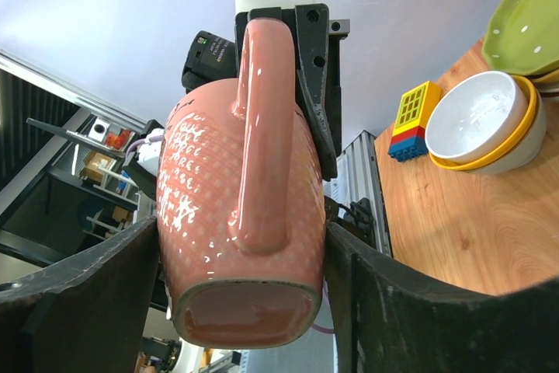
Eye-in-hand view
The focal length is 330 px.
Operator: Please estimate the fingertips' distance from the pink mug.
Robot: My estimate: 1.8 inches.
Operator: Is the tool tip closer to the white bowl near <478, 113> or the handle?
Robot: The handle is closer.
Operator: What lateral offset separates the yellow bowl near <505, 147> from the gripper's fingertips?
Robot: It's 10.4 inches right.
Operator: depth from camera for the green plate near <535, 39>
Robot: 14.9 inches or so.
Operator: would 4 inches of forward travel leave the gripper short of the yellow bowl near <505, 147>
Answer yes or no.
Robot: Yes
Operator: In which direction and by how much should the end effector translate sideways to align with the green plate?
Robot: It comes to 12.8 inches right.
